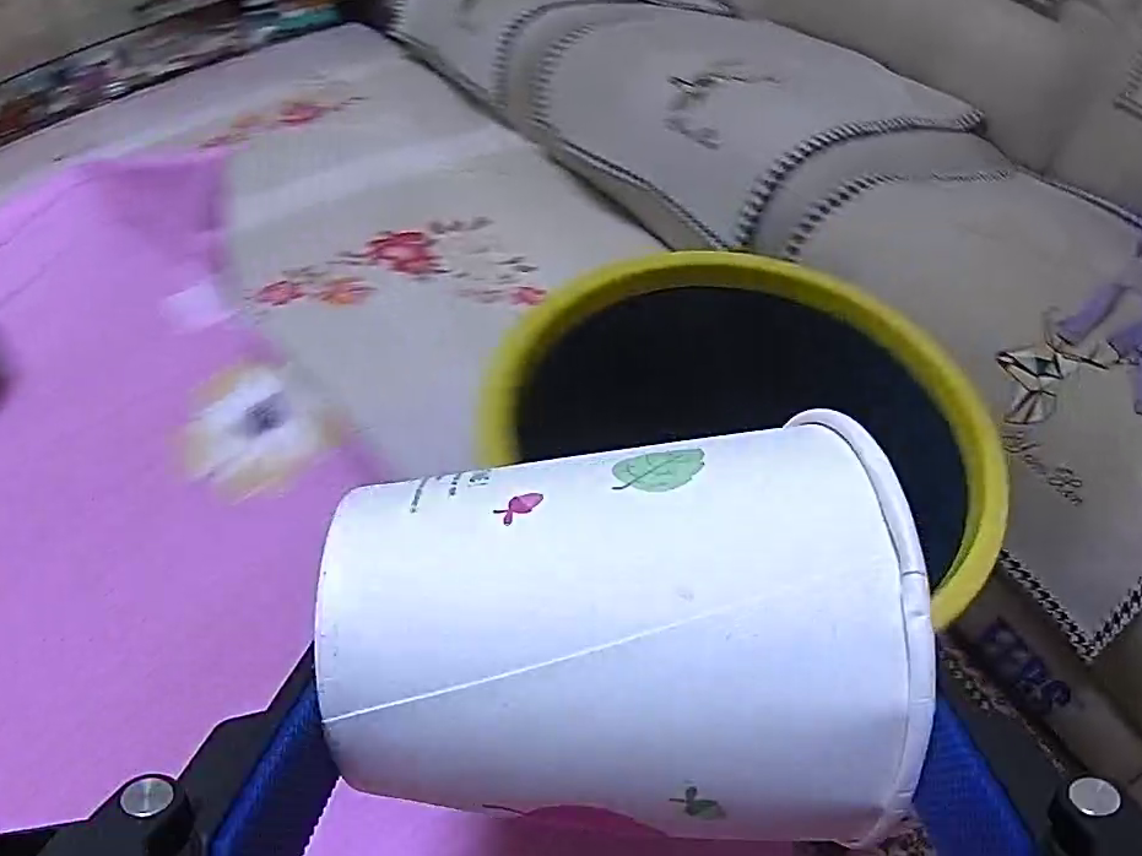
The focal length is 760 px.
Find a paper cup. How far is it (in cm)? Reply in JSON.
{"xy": [693, 639], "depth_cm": 9.2}
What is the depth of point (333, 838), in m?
0.158
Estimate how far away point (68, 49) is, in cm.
176.8
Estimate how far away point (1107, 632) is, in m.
0.648
